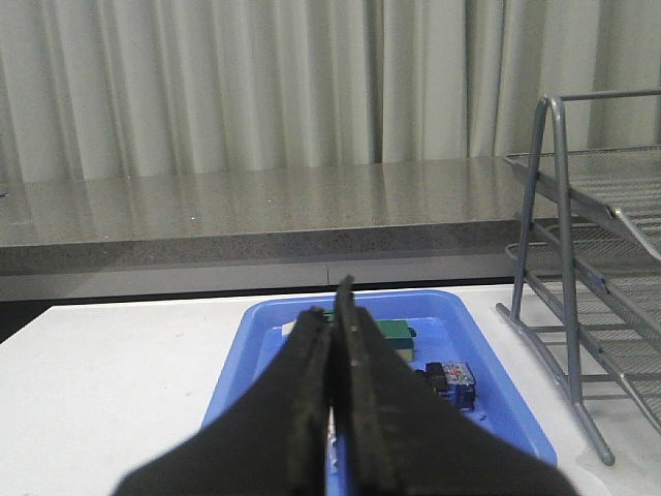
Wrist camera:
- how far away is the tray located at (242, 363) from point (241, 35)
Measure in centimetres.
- 100.7 centimetres
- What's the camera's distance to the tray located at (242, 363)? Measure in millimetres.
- 522 millimetres
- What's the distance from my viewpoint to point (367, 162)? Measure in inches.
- 54.4 inches
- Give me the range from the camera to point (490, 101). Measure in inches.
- 52.3 inches
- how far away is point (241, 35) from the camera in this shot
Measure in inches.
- 51.1 inches
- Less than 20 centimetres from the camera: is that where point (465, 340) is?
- no
